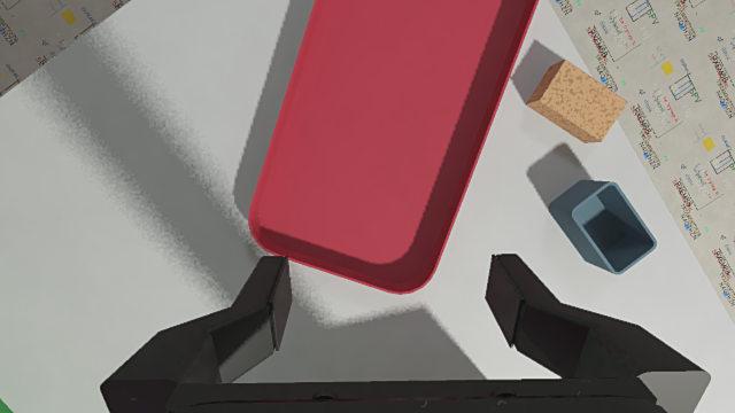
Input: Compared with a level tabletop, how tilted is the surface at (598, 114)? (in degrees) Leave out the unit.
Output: 0
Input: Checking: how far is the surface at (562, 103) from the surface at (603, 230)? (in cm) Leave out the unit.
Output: 14
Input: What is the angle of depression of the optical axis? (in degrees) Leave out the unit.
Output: 83
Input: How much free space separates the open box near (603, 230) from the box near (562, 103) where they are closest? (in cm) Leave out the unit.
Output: 4
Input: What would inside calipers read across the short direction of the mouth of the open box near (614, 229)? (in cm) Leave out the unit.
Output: 4
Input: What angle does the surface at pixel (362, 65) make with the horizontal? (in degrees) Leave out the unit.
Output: 0
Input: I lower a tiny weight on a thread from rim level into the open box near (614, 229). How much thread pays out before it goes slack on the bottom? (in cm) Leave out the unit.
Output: 4
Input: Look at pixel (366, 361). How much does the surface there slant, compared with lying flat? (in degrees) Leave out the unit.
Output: 0
